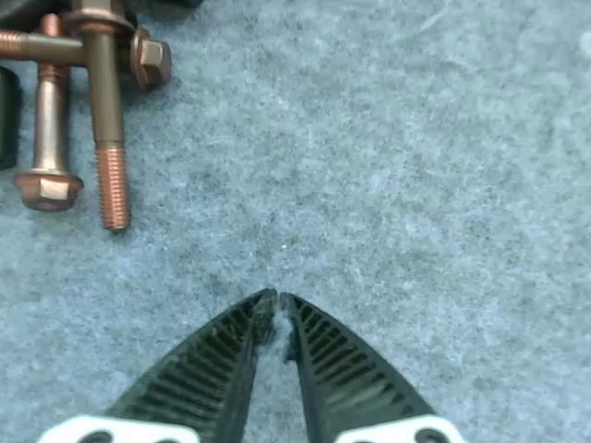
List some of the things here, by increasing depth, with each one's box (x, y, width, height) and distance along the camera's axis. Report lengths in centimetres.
black plastic part: [106, 291, 171, 152], 8.8 cm
black plastic part: [283, 294, 151, 149], 8.9 cm
copper flange bolt: [65, 0, 68, 232], 12.9 cm
copper flange bolt: [15, 14, 68, 197], 13.5 cm
copper flange bolt: [0, 28, 172, 61], 14.0 cm
black plastic part: [0, 66, 22, 104], 14.8 cm

